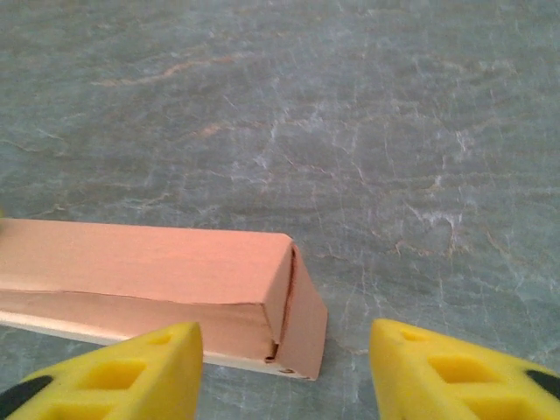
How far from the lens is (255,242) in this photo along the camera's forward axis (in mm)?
124

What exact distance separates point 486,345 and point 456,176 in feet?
0.365

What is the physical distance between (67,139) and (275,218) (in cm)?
24.7

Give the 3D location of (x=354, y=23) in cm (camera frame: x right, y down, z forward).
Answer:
(7.3, -18.9, 34.8)

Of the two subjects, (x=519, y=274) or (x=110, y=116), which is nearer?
(x=519, y=274)

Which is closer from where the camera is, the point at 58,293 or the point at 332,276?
the point at 58,293

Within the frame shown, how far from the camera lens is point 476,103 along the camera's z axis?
0.874ft

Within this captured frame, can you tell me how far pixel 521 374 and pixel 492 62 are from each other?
0.300 m

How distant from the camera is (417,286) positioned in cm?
20.6

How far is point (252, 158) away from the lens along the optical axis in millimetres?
284

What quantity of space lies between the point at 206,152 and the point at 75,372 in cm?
24.6

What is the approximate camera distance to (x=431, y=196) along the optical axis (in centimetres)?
23.4

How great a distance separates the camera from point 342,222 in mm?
237

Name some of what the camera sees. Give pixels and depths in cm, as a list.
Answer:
- box [149,262]: 12.4 cm

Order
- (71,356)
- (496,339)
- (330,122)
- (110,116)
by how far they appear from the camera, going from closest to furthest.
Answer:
(496,339) → (71,356) → (330,122) → (110,116)

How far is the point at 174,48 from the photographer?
392mm

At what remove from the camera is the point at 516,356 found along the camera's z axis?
0.178 m

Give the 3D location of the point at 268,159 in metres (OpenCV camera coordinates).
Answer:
(-0.013, -0.039, 0.280)
